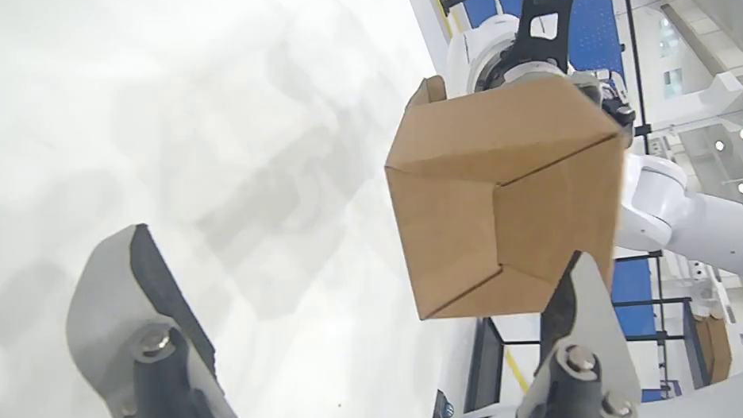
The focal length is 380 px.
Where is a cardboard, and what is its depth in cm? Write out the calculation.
Location: (503, 181)
Opposite edges: (391, 197), (618, 197)
Size in pixels = 618 - 391 = 227 px
Physical size ≈ 8.1 cm
Distance from the camera = focal length * physical size / size in pixels = 380 * 8.1 / 227 = 13.6 cm
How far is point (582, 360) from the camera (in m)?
0.085
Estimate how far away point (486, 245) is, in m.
0.158
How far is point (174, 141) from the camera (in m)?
0.222
